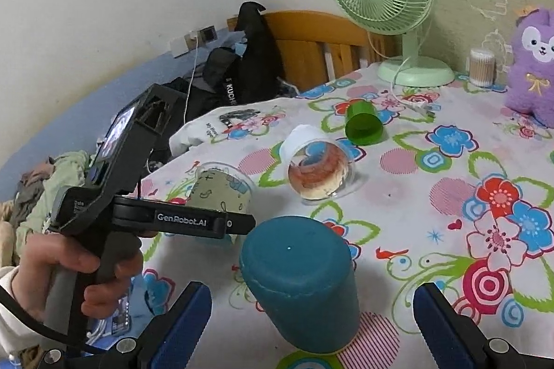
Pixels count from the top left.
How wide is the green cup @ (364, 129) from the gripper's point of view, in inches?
Roughly 2.0 in.
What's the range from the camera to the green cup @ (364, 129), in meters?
The depth is 0.399 m.
